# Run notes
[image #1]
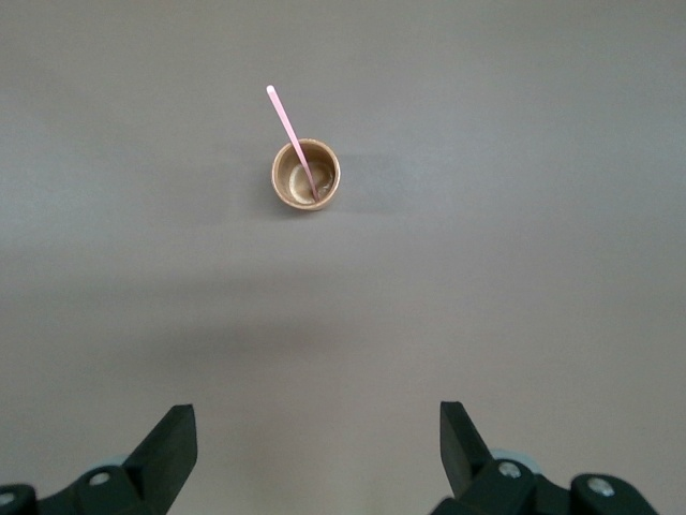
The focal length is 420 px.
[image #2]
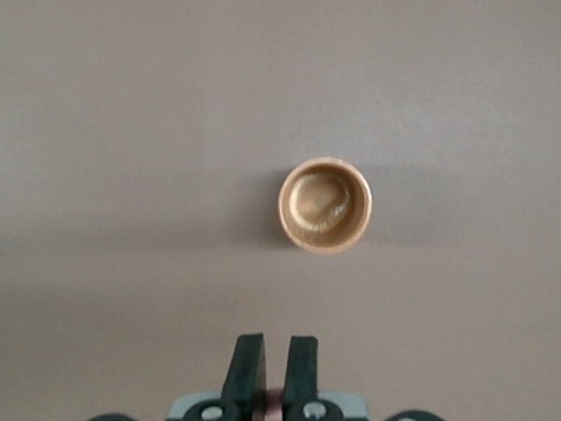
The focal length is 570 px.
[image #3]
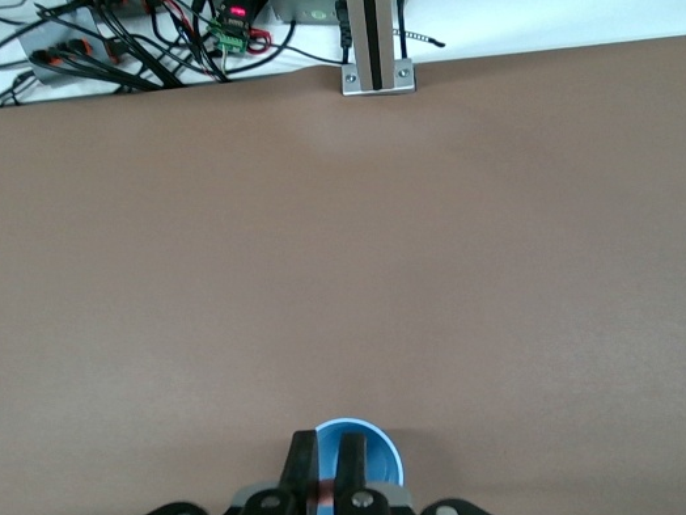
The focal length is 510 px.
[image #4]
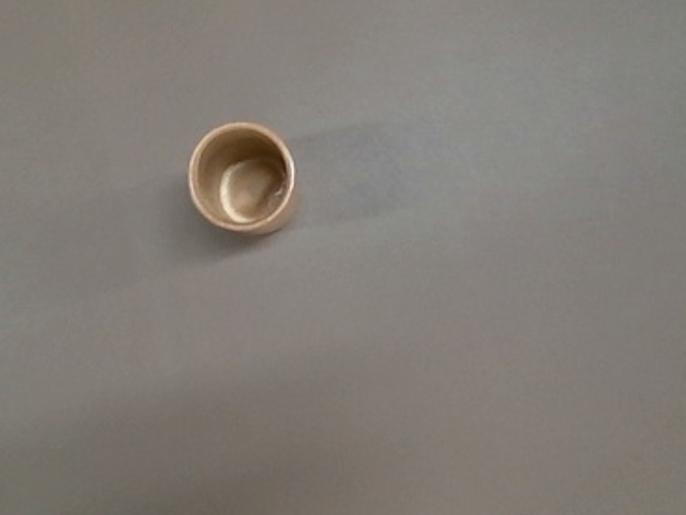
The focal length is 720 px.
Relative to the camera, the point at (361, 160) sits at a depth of 671 mm.
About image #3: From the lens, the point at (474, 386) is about 456 mm away.
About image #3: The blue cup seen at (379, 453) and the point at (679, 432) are 268 mm apart.
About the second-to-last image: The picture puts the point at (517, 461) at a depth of 430 mm.
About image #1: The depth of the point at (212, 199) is 608 mm.
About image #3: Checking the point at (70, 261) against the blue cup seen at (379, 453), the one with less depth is the blue cup seen at (379, 453).
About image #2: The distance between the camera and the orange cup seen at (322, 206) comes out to 598 mm.
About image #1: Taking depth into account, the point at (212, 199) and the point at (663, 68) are 685 mm apart.
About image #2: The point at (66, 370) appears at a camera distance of 633 mm.
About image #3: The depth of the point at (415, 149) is 546 mm.
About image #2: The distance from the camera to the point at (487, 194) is 601 mm.
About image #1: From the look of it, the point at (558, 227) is 620 mm from the camera.
